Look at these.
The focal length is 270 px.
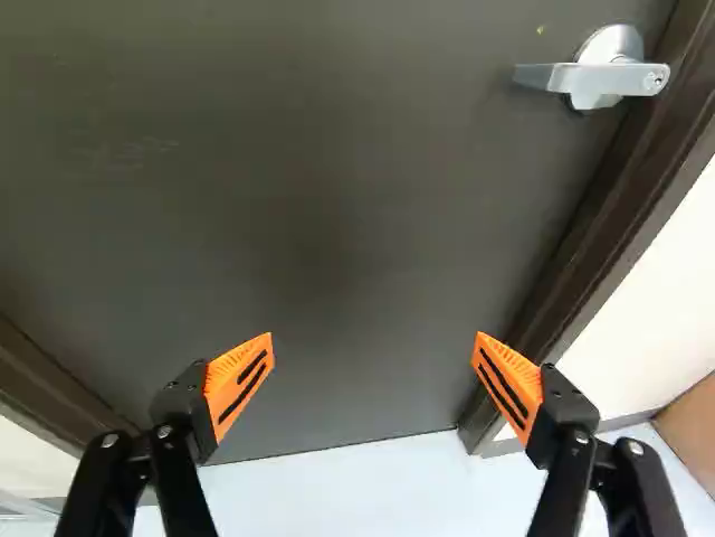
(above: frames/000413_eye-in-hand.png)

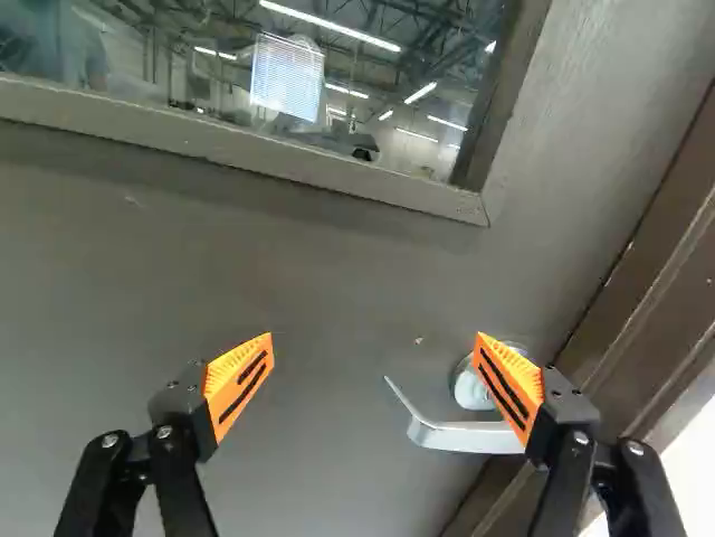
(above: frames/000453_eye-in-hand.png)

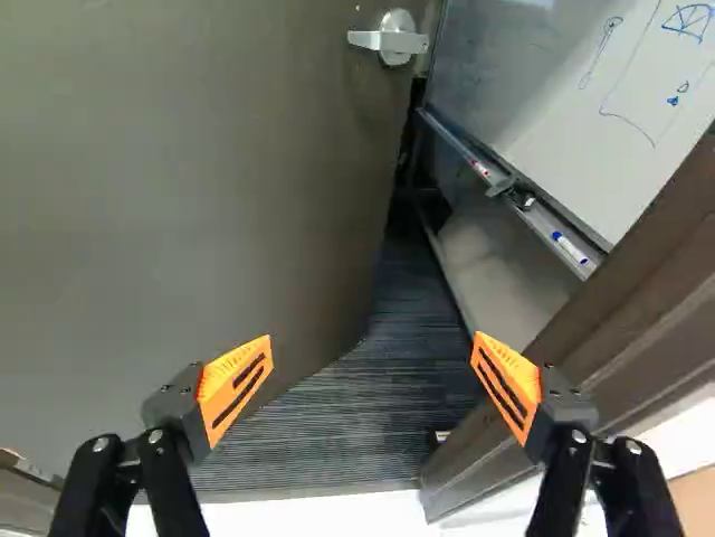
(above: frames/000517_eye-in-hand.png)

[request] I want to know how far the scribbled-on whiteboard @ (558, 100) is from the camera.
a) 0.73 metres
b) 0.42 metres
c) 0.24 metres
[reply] a
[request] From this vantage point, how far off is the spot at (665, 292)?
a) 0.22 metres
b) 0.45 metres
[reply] a
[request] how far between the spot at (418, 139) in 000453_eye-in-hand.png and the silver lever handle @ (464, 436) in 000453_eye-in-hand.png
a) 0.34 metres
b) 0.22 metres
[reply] b
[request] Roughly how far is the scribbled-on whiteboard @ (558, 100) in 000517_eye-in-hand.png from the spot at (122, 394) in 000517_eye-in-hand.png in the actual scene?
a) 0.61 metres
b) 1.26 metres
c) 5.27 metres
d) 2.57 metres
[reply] b
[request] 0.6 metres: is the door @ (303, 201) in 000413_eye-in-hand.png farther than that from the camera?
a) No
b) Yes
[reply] a
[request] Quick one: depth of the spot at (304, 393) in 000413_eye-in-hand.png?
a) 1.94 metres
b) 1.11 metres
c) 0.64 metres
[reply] c
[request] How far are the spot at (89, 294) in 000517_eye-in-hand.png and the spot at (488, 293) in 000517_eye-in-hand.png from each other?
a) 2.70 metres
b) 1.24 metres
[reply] b
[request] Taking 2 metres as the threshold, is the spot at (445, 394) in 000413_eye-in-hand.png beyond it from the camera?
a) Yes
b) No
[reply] b
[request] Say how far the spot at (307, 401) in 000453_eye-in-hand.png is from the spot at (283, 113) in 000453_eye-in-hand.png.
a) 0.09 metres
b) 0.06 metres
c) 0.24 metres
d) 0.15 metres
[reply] c
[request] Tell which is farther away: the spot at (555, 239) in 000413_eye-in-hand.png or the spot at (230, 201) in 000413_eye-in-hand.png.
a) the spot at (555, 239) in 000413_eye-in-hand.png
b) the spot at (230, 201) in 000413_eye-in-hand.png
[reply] a
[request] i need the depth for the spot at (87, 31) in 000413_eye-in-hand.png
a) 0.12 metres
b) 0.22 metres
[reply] b
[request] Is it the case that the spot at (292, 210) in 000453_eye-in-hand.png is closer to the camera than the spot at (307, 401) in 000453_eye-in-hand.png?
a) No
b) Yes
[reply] b
